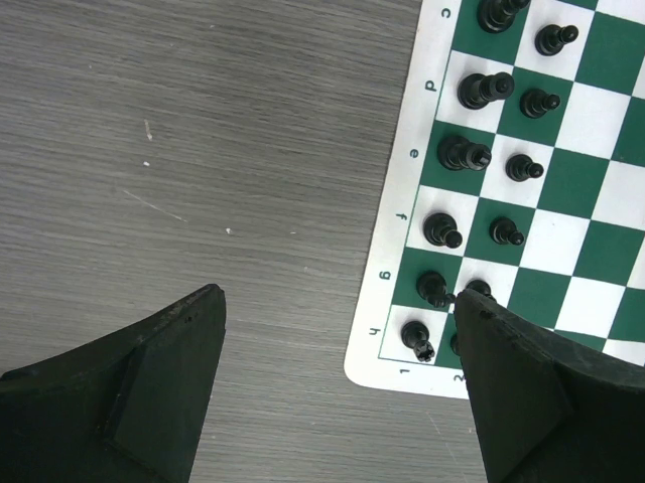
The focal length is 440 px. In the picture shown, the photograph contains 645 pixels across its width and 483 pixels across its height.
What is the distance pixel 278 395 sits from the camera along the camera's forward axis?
279 millimetres

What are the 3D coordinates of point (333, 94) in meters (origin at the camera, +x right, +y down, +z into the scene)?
(0.006, -0.079, 0.235)

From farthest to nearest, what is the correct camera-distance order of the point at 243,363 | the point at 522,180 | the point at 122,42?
the point at 243,363
the point at 522,180
the point at 122,42

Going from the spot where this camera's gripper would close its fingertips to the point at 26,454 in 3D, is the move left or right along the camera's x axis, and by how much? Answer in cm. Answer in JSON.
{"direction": "left", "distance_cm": 4.6}

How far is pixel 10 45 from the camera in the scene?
0.733 feet

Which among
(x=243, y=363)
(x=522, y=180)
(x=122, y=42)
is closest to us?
(x=122, y=42)

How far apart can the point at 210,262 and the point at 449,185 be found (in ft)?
0.48

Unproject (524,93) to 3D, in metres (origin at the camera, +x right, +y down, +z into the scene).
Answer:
(0.113, -0.083, 0.237)

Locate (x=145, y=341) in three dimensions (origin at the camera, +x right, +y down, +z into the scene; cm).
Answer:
(-3.8, 2.2, 9.5)

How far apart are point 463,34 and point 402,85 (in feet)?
0.14

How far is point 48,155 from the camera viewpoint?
0.24 meters

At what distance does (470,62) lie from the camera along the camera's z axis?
0.763 feet

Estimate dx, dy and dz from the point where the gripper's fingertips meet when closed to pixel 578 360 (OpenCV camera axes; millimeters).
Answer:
(42, 3, -71)

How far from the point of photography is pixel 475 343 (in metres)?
0.12

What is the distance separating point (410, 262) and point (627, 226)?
13.8cm

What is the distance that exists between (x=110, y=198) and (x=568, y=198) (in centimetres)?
26.5

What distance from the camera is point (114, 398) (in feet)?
0.27

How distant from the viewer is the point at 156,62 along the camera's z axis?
0.747 feet

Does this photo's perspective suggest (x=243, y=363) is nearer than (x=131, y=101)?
No

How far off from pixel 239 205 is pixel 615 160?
22.2 cm

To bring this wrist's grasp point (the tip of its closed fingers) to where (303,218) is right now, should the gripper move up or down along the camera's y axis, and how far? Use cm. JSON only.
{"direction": "up", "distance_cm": 3.2}

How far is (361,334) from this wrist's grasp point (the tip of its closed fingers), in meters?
0.13

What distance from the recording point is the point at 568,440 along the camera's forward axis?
69 millimetres

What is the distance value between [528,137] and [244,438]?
257 millimetres

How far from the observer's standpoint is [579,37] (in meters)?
0.23

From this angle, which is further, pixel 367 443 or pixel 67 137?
pixel 367 443

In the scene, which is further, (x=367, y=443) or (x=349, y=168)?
(x=367, y=443)
